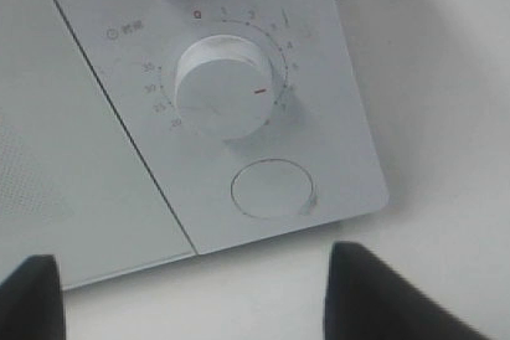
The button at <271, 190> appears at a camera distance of 26.6 centimetres.
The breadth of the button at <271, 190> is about 3.5 centimetres.
